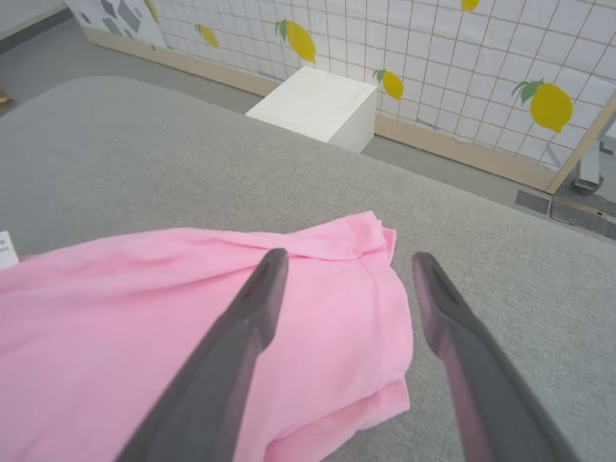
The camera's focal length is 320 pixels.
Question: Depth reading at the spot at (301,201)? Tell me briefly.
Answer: Estimated at 277 millimeters.

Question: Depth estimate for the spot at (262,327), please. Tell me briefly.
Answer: Estimated at 84 millimeters.

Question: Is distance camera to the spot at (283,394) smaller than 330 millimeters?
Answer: Yes

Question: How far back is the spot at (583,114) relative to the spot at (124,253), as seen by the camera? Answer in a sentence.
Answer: I'd say 316 millimeters.

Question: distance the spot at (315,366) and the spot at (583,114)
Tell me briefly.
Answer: Looks like 683 millimeters.

